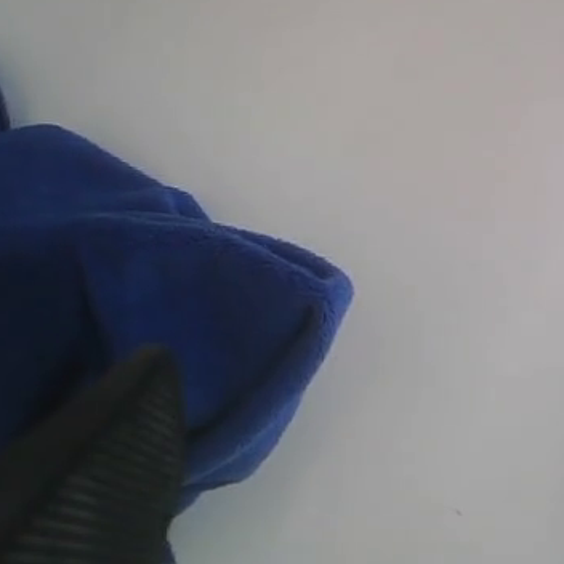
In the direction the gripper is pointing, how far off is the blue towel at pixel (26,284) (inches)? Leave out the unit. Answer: 6.4
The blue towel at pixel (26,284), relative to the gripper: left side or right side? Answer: left
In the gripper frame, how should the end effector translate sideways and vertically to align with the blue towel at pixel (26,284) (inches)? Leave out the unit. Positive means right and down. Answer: -5.1, 2.3
